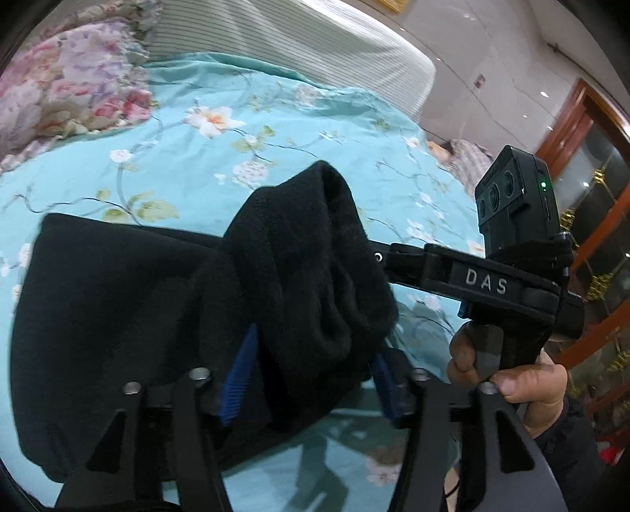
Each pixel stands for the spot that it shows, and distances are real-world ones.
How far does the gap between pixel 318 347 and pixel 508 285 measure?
0.092m

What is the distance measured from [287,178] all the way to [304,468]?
30.4cm

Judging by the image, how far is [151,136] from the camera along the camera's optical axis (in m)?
0.251

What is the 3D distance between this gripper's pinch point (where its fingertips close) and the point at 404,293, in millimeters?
144

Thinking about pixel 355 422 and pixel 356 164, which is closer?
pixel 355 422

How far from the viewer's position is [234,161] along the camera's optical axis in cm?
28.7

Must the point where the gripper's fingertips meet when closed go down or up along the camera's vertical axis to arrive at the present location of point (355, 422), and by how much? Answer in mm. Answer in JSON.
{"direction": "down", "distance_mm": 86}

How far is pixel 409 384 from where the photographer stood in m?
0.073

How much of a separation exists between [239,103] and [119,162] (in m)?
0.258

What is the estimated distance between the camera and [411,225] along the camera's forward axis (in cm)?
32.6

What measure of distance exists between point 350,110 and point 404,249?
1.755 feet

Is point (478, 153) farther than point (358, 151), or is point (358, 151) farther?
point (478, 153)

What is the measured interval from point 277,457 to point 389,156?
514 millimetres

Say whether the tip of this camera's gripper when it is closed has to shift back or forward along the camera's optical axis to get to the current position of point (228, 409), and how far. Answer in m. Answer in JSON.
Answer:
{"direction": "back", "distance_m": 0.065}

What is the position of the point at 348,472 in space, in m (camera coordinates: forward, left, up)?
(0.128, -0.028, -0.153)

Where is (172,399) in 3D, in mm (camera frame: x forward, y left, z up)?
(61, 45, -44)

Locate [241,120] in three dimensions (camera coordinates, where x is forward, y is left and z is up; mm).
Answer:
(350, 117, 245)

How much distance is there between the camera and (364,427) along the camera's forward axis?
15.3 cm

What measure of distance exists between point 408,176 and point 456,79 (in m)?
1.057

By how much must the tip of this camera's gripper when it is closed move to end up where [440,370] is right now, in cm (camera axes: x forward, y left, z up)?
(6.4, -12.6, -6.8)

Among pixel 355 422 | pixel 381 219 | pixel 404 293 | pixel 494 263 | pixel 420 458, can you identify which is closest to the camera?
pixel 420 458

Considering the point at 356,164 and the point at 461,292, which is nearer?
the point at 461,292

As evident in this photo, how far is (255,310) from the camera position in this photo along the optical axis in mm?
113

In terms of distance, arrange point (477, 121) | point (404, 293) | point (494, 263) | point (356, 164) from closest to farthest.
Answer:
point (494, 263), point (404, 293), point (356, 164), point (477, 121)

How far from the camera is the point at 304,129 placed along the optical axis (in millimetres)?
392

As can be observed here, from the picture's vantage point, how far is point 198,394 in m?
0.067

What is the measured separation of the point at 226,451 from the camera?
0.357 feet
